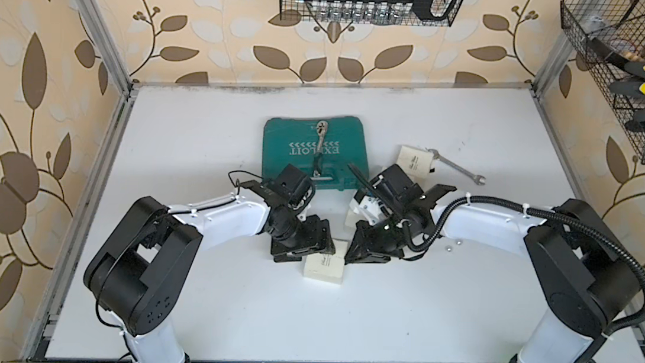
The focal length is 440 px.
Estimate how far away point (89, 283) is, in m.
0.491
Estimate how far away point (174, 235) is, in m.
0.488
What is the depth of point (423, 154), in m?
1.056
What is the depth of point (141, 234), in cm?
49.5
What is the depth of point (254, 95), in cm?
121.6
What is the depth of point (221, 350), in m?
0.860
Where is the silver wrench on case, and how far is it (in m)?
(321, 128), 1.047 m
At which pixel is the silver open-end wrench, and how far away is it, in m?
(479, 179), 1.029 m
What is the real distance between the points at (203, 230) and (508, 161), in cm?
82.3
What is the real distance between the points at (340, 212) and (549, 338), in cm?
47.8
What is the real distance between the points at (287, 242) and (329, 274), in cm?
13.5
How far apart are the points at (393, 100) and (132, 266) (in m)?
0.889
